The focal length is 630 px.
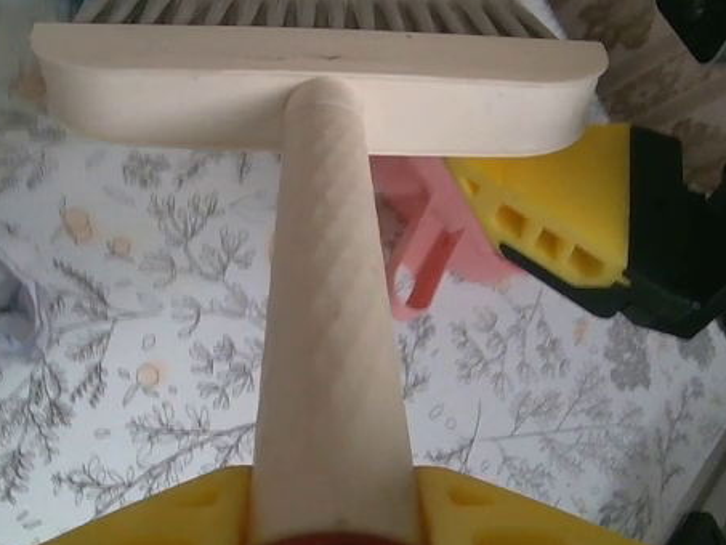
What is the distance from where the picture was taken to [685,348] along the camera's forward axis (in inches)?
19.44

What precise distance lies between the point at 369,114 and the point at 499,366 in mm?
238

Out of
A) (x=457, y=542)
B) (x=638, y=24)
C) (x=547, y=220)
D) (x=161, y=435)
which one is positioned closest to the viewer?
(x=457, y=542)

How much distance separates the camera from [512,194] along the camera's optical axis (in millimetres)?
180

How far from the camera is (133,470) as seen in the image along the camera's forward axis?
0.761 feet

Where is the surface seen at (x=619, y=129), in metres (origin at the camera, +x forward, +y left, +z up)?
(0.200, -0.080, 0.045)

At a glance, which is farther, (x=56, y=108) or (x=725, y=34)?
(x=725, y=34)

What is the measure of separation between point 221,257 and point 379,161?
11.1 centimetres

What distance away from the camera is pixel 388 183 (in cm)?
34.5

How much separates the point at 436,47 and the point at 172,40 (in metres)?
0.069

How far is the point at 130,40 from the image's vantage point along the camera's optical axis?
0.157 meters

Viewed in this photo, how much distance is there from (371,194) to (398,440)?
58 mm

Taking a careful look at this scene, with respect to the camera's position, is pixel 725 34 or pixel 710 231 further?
pixel 725 34

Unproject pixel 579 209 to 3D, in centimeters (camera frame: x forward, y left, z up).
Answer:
(17.9, -6.0, 1.8)

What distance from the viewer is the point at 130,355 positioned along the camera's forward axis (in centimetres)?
24.4

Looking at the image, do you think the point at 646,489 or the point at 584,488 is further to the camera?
the point at 646,489

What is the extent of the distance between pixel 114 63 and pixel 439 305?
0.238m

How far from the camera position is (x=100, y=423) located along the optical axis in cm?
22.9

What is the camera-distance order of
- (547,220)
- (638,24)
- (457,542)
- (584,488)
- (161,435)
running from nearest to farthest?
1. (457,542)
2. (547,220)
3. (161,435)
4. (584,488)
5. (638,24)

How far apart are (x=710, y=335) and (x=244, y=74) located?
1.624 ft

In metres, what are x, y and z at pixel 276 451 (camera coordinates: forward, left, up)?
(0.081, 0.011, -0.023)

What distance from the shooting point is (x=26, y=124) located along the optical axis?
24.5cm

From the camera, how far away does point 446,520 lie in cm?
7.2
